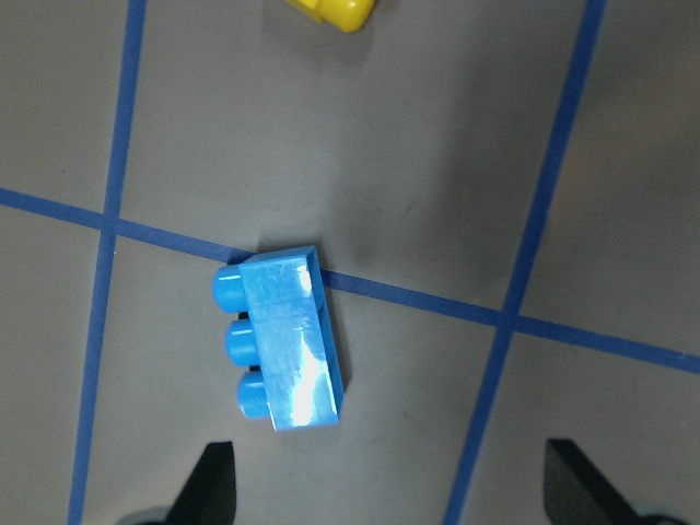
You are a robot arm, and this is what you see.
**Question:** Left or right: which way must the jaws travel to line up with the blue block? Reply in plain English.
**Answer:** Horizontally, the blue block is offset from the gripper to the left.

